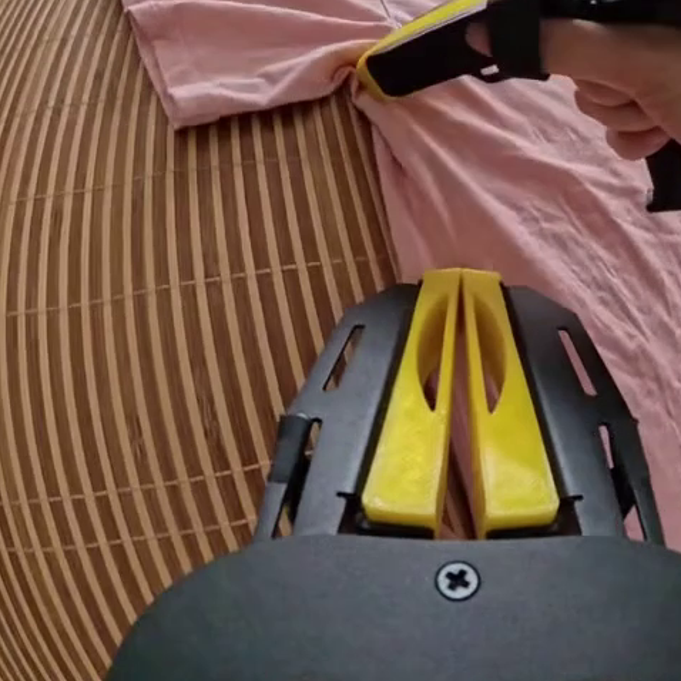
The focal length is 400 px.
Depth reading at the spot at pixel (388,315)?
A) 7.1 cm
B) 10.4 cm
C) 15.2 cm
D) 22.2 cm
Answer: B)
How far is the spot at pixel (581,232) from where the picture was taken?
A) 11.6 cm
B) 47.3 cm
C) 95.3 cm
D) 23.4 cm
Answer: D)
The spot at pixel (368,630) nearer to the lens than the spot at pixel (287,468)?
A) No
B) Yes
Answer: B)
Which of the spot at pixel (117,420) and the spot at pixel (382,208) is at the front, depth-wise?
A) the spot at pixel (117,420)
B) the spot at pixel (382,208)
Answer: A)
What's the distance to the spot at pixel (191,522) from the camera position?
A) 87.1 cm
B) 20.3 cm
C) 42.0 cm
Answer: B)
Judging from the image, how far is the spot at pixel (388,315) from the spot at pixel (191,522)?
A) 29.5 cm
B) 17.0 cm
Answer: B)
